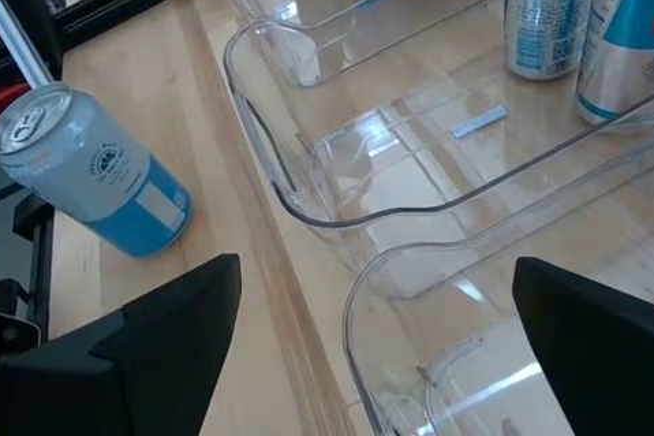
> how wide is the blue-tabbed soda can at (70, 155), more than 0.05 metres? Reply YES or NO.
YES.
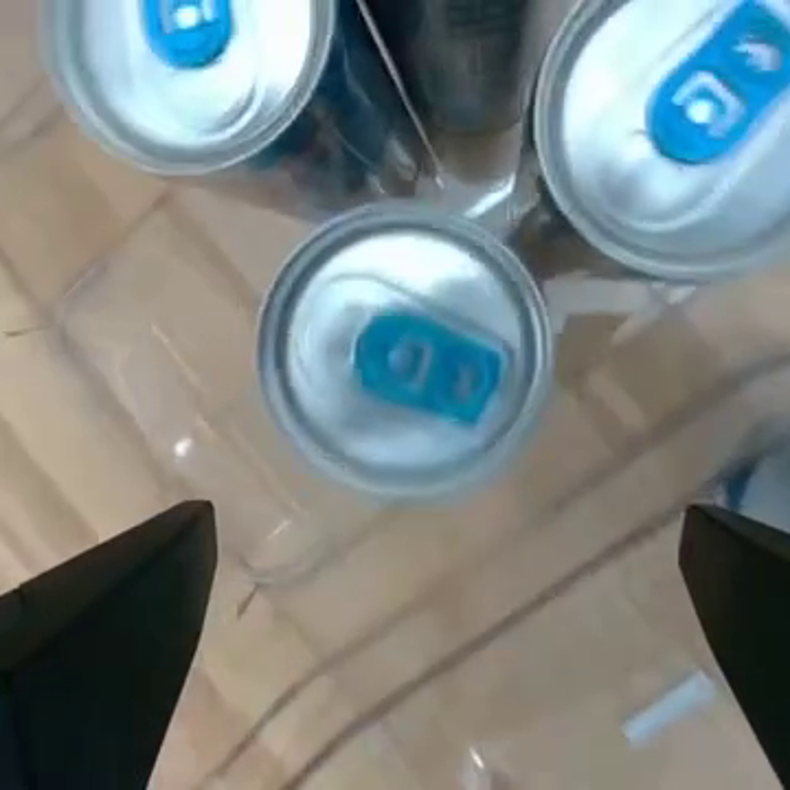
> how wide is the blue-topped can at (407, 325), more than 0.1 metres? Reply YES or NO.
NO.
